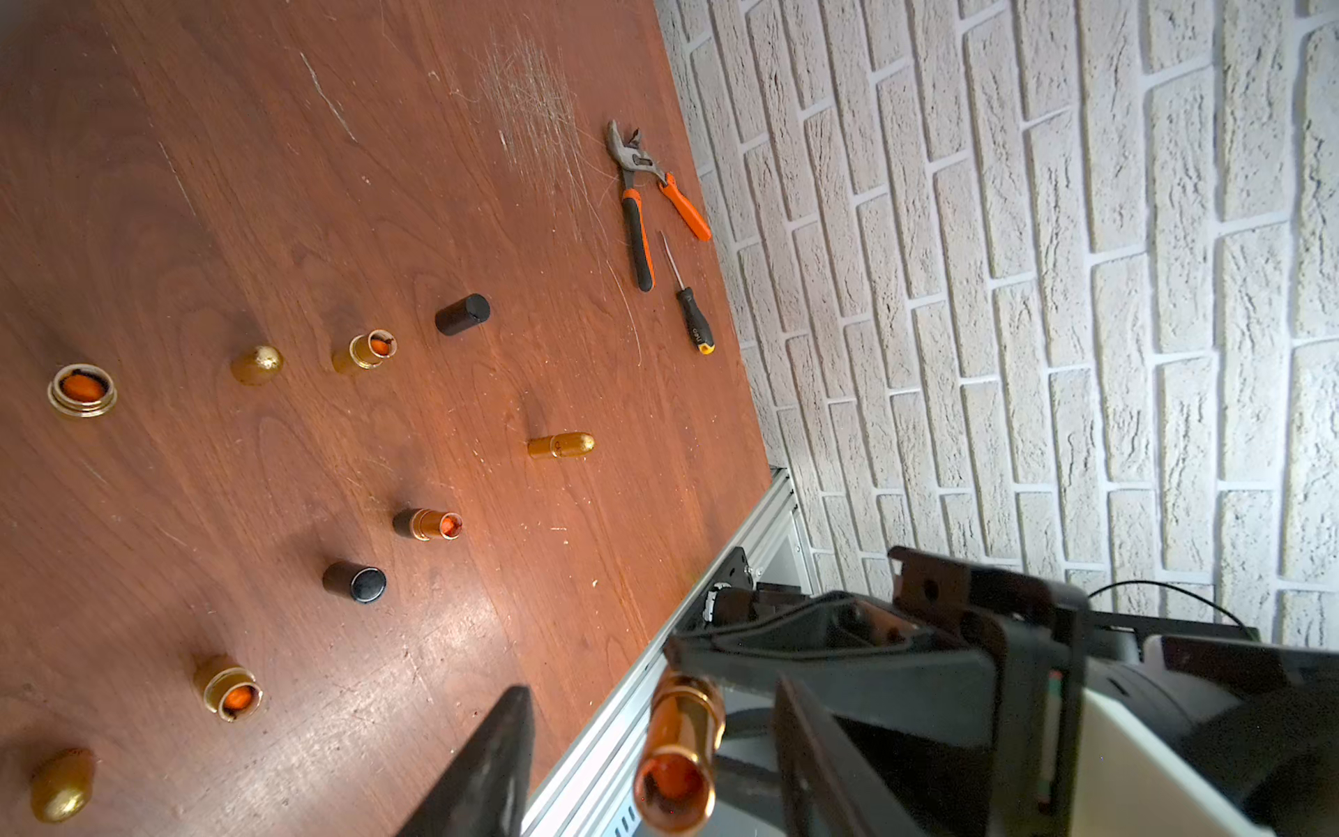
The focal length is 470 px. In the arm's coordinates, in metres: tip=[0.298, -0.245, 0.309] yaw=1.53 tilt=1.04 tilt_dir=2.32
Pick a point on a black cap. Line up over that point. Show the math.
Black cap: pixel (462, 315)
Going straight down, the gripper lands at: (279, 584)
Error right in the image ~ 0.080 m
Error up in the image ~ 0.175 m
Image right, in the arm's axes = (cos(yaw), sin(yaw)) = (cos(1.53), sin(1.53)) = (0.041, 0.999)
Image up, in the arm's axes = (-sin(yaw), cos(yaw)) = (-0.999, 0.041)
Move = error right * image right + error up * image up = 0.080 * (0.041, 0.999) + 0.175 * (-0.999, 0.041) = (-0.172, 0.087) m
Goal = tip + move = (0.298, -0.245) + (-0.172, 0.087) = (0.126, -0.158) m
Length of the move = sqrt((-0.172)**2 + 0.087**2) = 0.193 m
Lined up before moving (within 0.02 m)? 0.193 >= 0.02, so no
